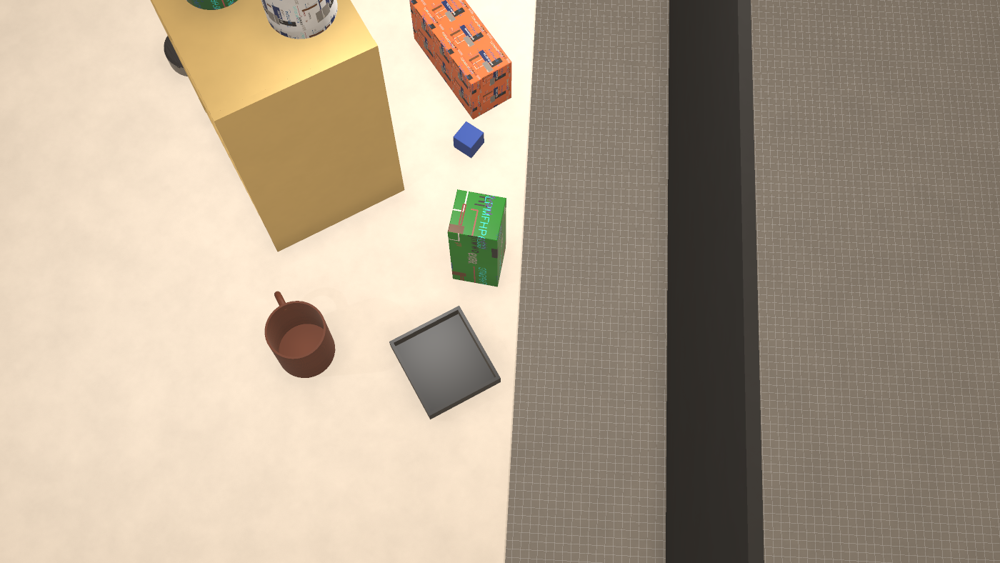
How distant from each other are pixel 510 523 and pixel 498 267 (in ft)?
2.493

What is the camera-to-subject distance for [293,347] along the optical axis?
1.665 metres

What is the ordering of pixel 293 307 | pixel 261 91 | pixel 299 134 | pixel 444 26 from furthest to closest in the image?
1. pixel 444 26
2. pixel 293 307
3. pixel 299 134
4. pixel 261 91

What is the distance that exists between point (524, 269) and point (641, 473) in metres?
0.494

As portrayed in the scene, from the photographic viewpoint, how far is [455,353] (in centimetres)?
166.3

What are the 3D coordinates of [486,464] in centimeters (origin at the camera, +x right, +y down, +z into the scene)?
(-1.9, 26.0, 160.7)

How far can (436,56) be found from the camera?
1.796m

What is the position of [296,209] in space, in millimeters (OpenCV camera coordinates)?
(-294, -104, 1637)

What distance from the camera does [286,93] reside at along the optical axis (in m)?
1.368

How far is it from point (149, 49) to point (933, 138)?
1688 millimetres

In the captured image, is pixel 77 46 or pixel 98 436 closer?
pixel 98 436

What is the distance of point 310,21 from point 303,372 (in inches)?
20.69

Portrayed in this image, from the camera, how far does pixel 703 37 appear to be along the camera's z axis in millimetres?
2072

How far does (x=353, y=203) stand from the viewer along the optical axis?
5.617 feet

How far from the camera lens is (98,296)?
5.572 ft

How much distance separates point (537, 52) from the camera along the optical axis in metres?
2.611

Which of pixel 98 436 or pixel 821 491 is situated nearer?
pixel 98 436
